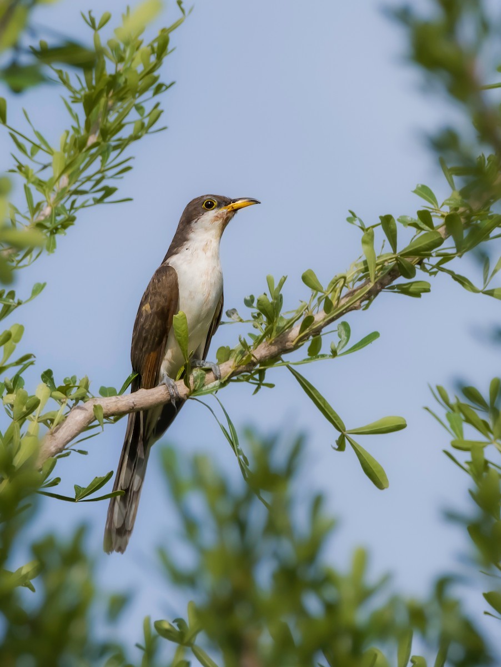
Query: Which object has the greater depth, the point at column 96, row 184 or the point at column 22, row 498?
Result: The point at column 96, row 184.
Query: Depth-wise, which is further back, the point at column 490, row 130 or the tree branch at column 227, row 370?
Result: The tree branch at column 227, row 370.
Query: Depth ordering question: the small green leaflet at column 319, row 401 in front of the point at column 136, row 442 relative to the camera? Reply YES or NO.
Result: YES.
